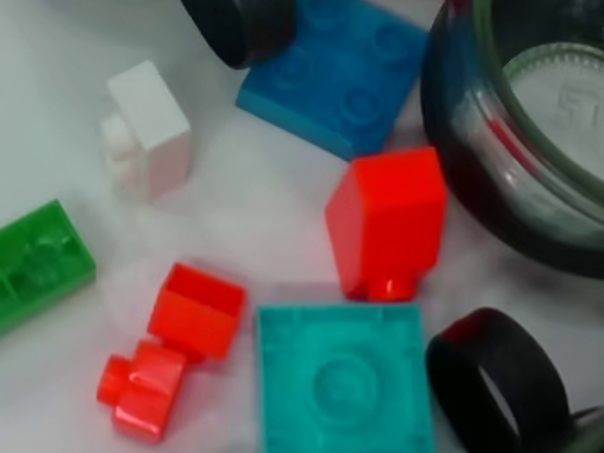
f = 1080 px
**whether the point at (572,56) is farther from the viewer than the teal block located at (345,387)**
yes

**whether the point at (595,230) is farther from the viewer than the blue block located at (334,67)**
no

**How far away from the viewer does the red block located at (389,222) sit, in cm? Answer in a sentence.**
The red block located at (389,222) is at a depth of 19.9 cm.

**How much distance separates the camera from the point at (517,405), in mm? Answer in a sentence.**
From the lens, the point at (517,405) is about 184 mm away.

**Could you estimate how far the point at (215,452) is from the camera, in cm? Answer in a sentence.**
The point at (215,452) has a depth from the camera of 20.9 cm.

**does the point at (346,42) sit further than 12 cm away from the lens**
yes

